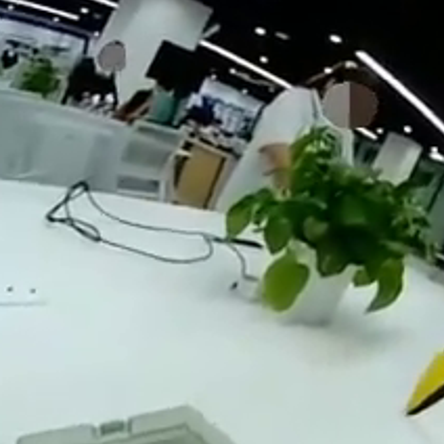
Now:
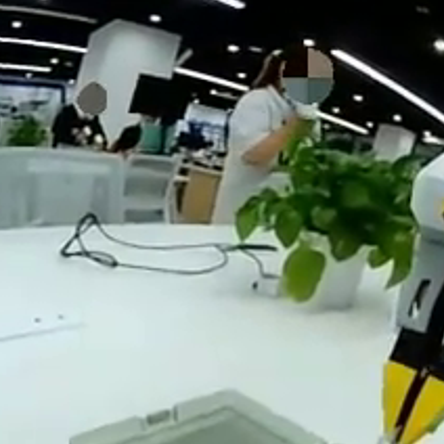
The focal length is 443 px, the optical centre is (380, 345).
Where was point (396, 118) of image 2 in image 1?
[407, 129]
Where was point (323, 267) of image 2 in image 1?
[306, 280]
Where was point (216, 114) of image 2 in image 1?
[231, 93]
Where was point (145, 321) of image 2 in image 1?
[116, 309]
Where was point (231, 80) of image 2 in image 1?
[252, 62]
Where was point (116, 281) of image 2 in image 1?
[96, 258]
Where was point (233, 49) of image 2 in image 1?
[260, 31]
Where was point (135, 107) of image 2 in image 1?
[152, 72]
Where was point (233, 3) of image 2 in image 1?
out of view
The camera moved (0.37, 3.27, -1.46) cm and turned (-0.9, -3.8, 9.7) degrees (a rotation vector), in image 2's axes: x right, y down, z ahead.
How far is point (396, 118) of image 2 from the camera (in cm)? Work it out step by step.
Same point in image 1: (407, 129)
Lens distortion: too large to triangulate
Estimated depth ≈ 557.0 cm
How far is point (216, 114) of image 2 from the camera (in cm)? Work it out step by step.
Same point in image 1: (231, 93)
Lens distortion: too large to triangulate
Estimated depth ≈ 490.2 cm
